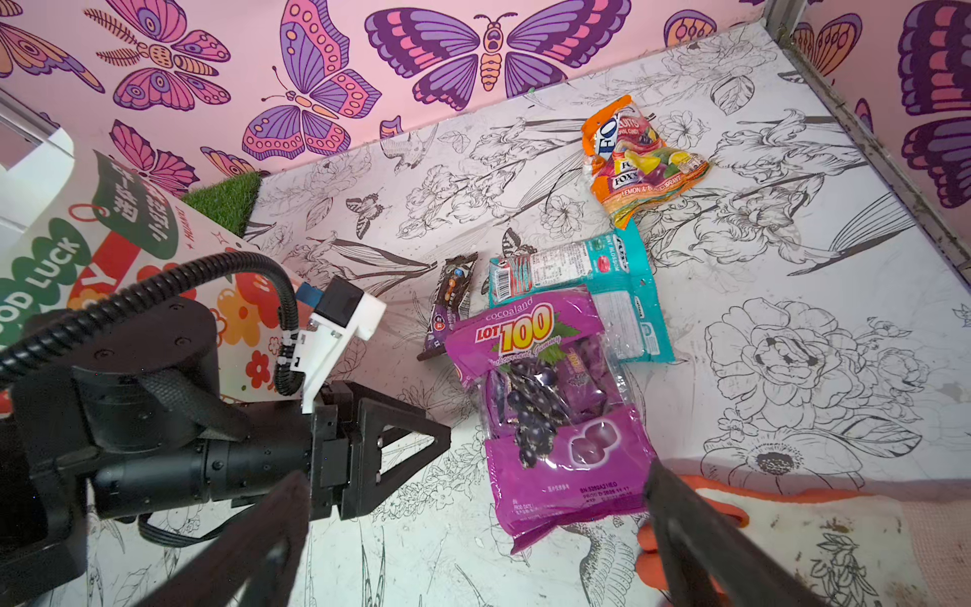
To bring the teal packet at <625, 294> within the gripper's grasp, should the gripper travel toward the camera image's left side?
1: yes 2: no

2: no

On which side of the orange glove at <787, 505>, left or right as the camera sees it, should a brace go so it doesn't tip when the gripper pushes it sideways?
1: right 2: left

1: right

Moving your eyes downward from the top of the picture, which do you hit first: the orange glove at <787, 505> or the orange packet at <641, 163>?
1: the orange glove 2: the orange packet

2: the orange packet

Do you agree or disagree: the gripper isn't to the left of the teal packet at <625, 294> in the wrist camera image.
1: disagree 2: agree

1: disagree

If an object sitting exactly at the photo's centre swapped places with the orange glove at <787, 505>, which way would that object move, right or left?
1: left 2: right

2: right

Suppose the image is mirrored top-to-bottom; is the teal packet at <625, 294> then positioned lower in it than the orange packet at <641, 163>?
1: yes 2: no

2: no

